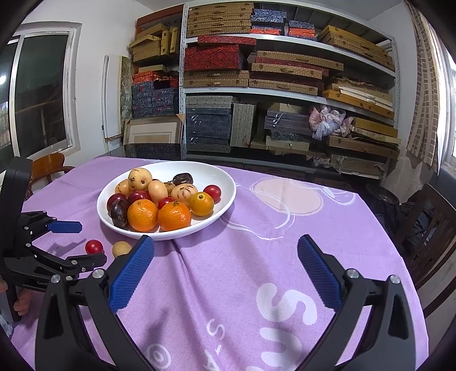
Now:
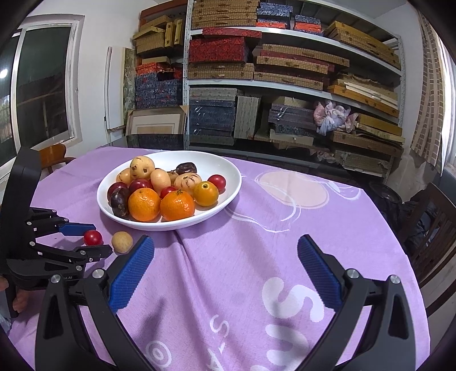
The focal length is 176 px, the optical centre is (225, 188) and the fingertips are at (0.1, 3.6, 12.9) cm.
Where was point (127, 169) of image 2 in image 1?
[125, 180]
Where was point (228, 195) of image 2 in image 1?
[223, 204]
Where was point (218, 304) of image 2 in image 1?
[214, 309]
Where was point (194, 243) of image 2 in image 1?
[191, 252]
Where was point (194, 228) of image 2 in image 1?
[190, 237]
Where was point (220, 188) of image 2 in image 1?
[215, 198]
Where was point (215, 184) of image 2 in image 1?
[210, 194]
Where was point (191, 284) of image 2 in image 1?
[189, 290]
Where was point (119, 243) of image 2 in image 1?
[119, 252]
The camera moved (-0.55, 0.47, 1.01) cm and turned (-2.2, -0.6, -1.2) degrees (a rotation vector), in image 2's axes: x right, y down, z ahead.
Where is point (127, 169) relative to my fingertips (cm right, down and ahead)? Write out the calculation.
Match in image 1: (125, 180)
Lens distortion: too large to triangulate
Depth: about 28.8 cm
Right of the camera: about -18.2 cm
Down from the camera: about -3.5 cm
From the fingertips = (right, down, depth) - fingertips = (-18.2, -3.5, 28.8) - (0.1, 3.6, 12.9) = (-18.3, -7.1, 15.9) cm
Between the fingers? no
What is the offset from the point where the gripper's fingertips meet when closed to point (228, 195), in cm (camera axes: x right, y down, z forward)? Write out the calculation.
Match in image 1: (223, 204)
Lens distortion: small
Corrected for the turn = (223, 204) rotated by (2.2, 0.6, 1.2) degrees = (225, 197)
Parallax in x = 225 - 228 = -3 px, too small to triangulate
Depth: about 26.4 cm
Right of the camera = (x - centre x) * depth / focal length = (228 - 225) * 26.4 / 176 = 0.4 cm
Down from the camera = (y - centre y) * depth / focal length = (195 - 188) * 26.4 / 176 = 1.0 cm
From the fingertips = (right, down, depth) - fingertips = (0.4, 1.0, 26.4) - (0.1, 3.6, 12.9) = (0.3, -2.6, 13.5) cm
Between the fingers? no
